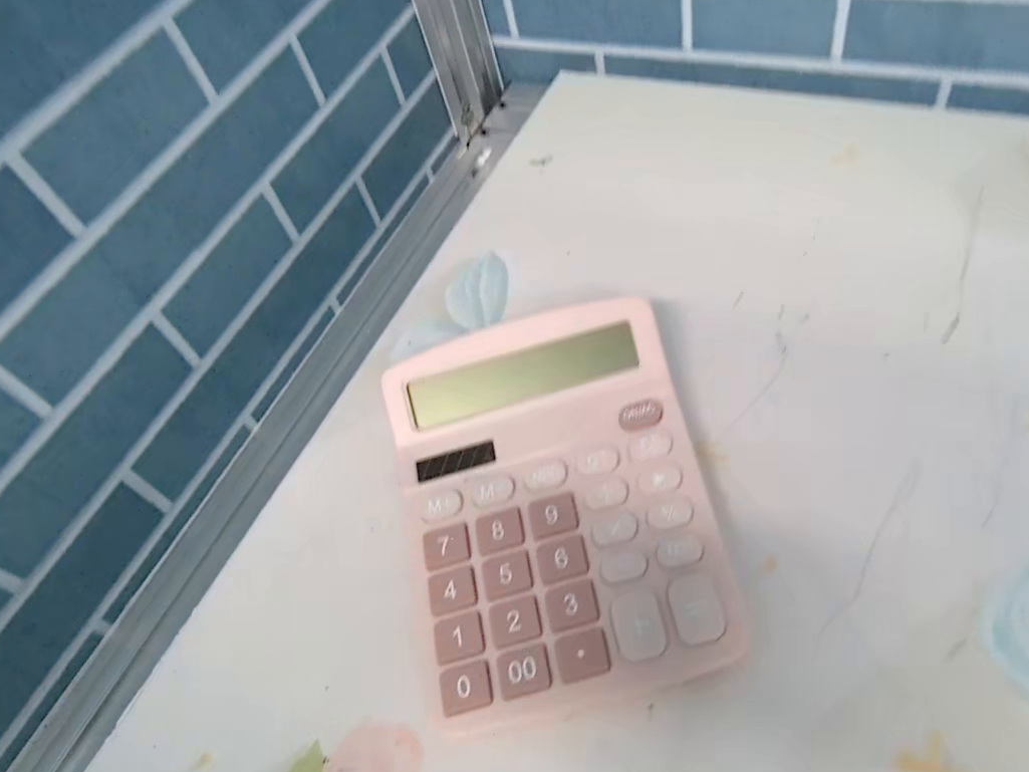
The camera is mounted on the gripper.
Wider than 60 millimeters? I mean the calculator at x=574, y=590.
yes
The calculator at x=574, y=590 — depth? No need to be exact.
9 inches or so.
